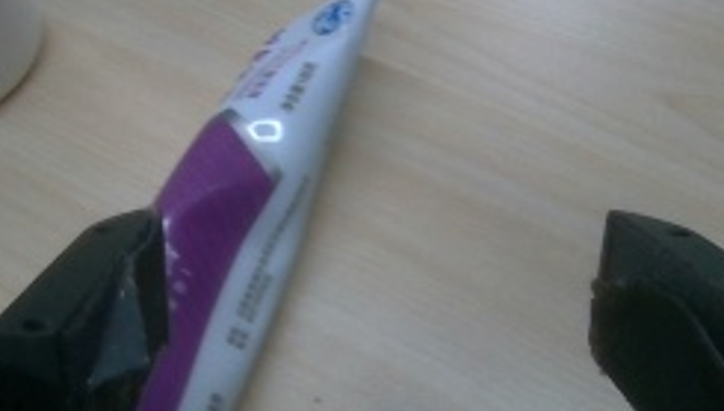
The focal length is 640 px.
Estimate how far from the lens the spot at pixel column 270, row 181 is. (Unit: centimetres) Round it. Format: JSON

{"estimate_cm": 15}

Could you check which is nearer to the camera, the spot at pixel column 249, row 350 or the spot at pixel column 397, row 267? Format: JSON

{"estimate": "spot at pixel column 249, row 350"}

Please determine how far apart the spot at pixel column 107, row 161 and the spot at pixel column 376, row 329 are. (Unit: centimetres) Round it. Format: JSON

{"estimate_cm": 9}

